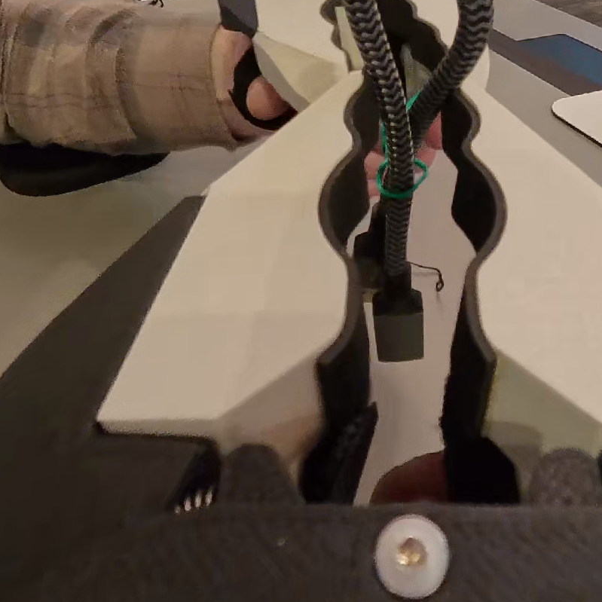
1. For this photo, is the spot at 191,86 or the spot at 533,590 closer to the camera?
The spot at 533,590.
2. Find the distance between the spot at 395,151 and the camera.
~13.7 centimeters.
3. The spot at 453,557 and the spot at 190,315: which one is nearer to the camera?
The spot at 453,557.
